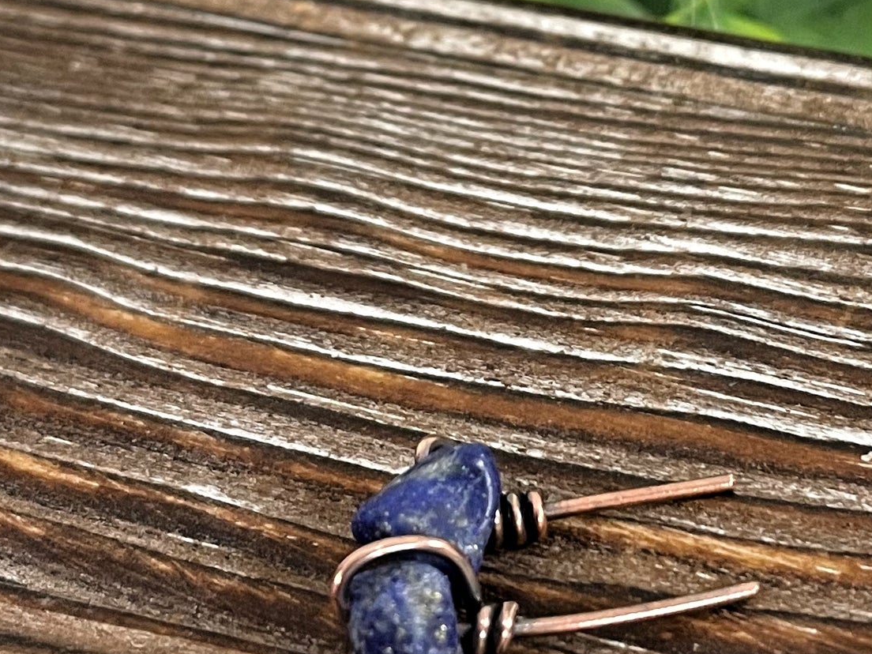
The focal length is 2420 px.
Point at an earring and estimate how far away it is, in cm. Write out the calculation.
Position in the image: (447, 558)
Edges: (347, 634), (731, 478)
Apparent size = sqrt((731 - 347)**2 + (634 - 478)**2) = 414 px
Real size ~ 2.1 cm
Depth = focal length * real size / apparent size = 2420 * 2.1 / 414 = 12.3 cm
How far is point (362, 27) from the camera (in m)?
0.15
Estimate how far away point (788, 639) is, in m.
0.12
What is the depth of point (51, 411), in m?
0.14
